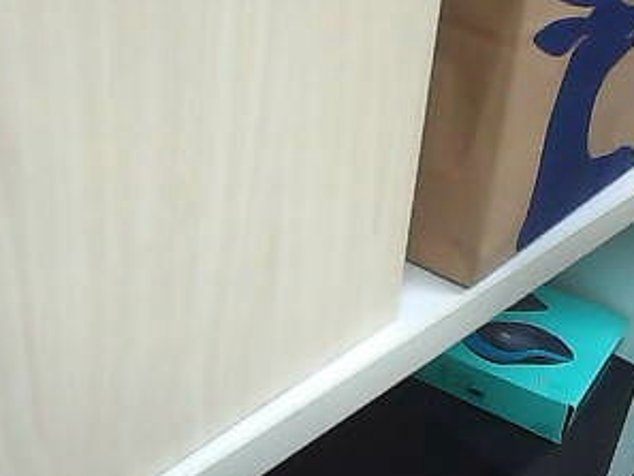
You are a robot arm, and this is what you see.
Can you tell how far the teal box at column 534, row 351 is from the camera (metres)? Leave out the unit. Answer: 0.829
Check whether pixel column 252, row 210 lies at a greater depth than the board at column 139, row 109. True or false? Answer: True
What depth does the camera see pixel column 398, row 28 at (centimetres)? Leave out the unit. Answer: 32.7
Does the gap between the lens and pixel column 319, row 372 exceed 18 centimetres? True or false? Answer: True
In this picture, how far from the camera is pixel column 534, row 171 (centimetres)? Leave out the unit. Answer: 43.9
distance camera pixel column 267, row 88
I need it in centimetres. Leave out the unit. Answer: 28.9
